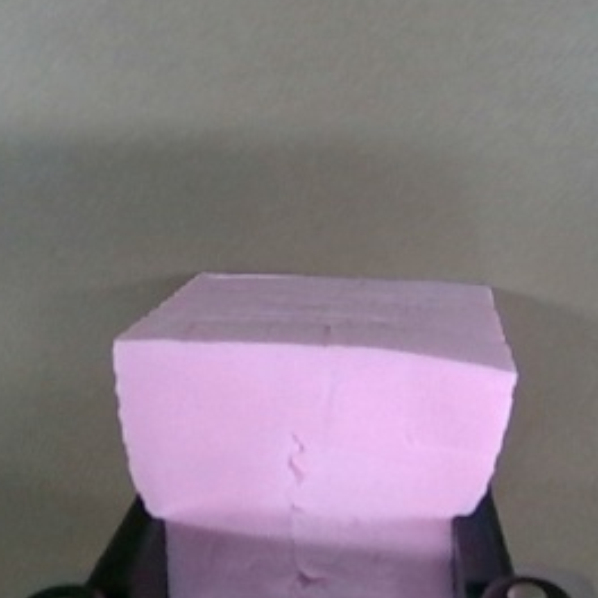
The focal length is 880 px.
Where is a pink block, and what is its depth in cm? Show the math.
Position in the image: (313, 424)
Endpoints: (137, 486), (476, 501)
Size in the image = sqrt((476 - 137)**2 + (501 - 486)**2) = 339 px
Real size ~ 5.2 cm
Depth = focal length * real size / size in the image = 880 * 5.2 / 339 = 13.5 cm
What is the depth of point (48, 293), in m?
0.20
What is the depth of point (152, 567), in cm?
13.5
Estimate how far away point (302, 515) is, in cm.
13.4
